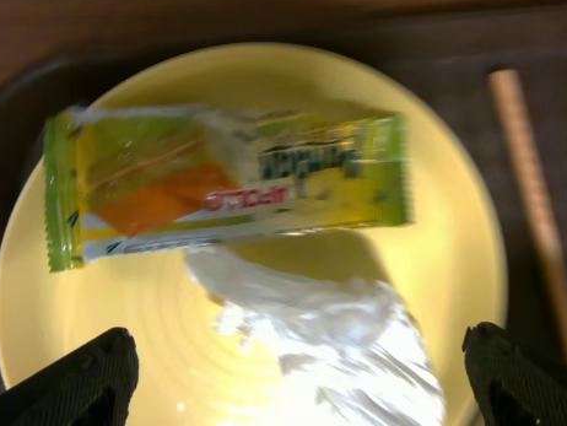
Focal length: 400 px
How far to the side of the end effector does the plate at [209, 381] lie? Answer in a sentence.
The side offset from the fingertips to the plate works out to 3.5 cm left.
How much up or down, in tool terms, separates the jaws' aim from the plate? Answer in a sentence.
The gripper's vertical error to the plate, expressed in its own frame, is 6.2 cm down.
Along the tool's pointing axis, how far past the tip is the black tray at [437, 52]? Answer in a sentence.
Counting only the direction the gripper points, the black tray is ahead of the jaw tips by 11.5 cm.
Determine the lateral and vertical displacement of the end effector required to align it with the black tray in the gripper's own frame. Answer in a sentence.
In the wrist camera view, aligning the jaws with the black tray takes a move of 6.2 cm right and 5.6 cm up.
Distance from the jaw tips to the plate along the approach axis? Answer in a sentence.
To be level with the plate, the gripper must still advance 4.2 cm.
